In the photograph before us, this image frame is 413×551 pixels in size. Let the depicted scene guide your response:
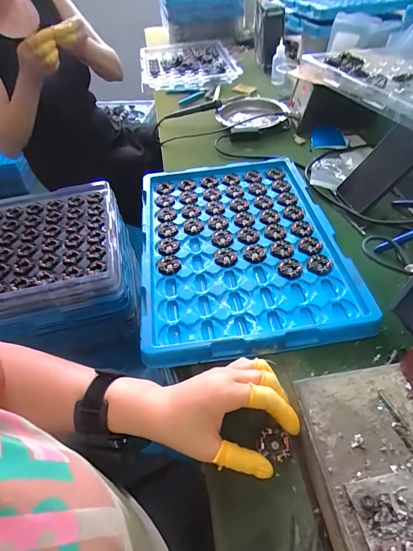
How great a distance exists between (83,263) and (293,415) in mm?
404

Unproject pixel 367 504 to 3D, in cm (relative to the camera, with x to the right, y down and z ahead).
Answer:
(10.9, 15.5, 23.5)

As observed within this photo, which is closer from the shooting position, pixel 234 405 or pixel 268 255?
pixel 234 405

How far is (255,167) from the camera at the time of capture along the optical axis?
24.82 inches

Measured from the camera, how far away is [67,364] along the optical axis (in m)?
0.38

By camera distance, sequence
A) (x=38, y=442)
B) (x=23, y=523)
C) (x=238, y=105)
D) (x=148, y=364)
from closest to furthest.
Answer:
1. (x=23, y=523)
2. (x=38, y=442)
3. (x=148, y=364)
4. (x=238, y=105)

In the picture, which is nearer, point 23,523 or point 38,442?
point 23,523

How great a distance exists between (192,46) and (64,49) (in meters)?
0.49

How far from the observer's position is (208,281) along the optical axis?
1.520 ft

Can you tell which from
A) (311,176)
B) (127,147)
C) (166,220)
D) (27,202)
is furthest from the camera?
(127,147)

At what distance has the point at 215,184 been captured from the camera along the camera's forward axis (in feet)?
2.01

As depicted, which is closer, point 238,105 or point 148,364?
point 148,364

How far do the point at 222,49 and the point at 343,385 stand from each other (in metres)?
1.25

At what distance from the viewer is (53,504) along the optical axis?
0.22 m

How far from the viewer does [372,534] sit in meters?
0.23

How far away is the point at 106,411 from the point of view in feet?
1.08

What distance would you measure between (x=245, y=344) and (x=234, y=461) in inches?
4.75

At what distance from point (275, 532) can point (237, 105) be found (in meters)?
0.82

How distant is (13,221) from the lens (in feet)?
2.15

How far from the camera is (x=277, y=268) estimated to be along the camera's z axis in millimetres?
467

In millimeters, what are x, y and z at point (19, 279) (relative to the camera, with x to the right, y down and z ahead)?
(-293, 6, 546)

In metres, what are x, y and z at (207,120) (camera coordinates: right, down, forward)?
(0.002, -0.350, 0.785)

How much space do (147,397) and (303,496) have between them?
0.16 meters
